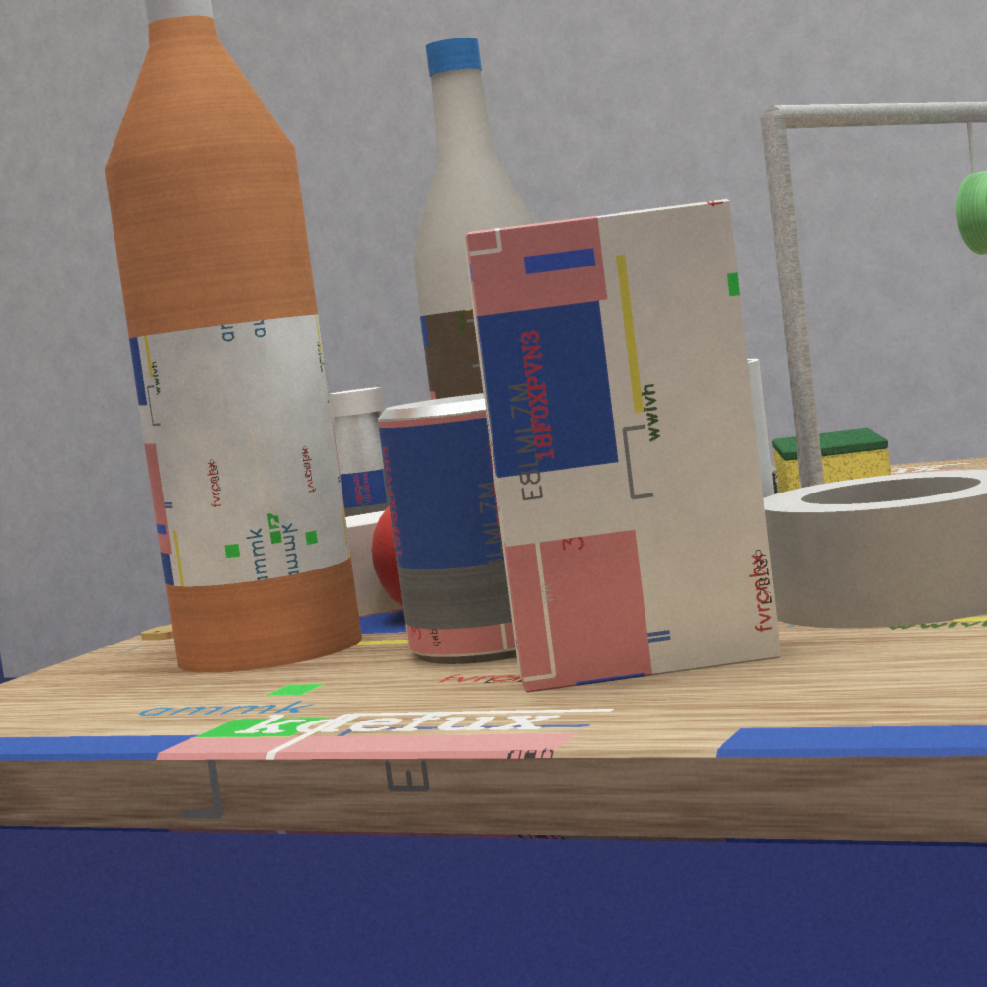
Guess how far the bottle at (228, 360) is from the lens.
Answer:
30.3 in
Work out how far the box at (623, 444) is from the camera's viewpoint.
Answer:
25.7 in
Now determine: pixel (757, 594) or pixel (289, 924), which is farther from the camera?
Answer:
pixel (289, 924)
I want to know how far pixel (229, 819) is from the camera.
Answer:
24.6 in
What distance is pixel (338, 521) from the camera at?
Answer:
31.7 in
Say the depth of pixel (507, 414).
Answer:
25.6 in
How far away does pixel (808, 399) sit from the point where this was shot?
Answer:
35.0 in
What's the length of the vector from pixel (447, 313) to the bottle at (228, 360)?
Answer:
8.9 in
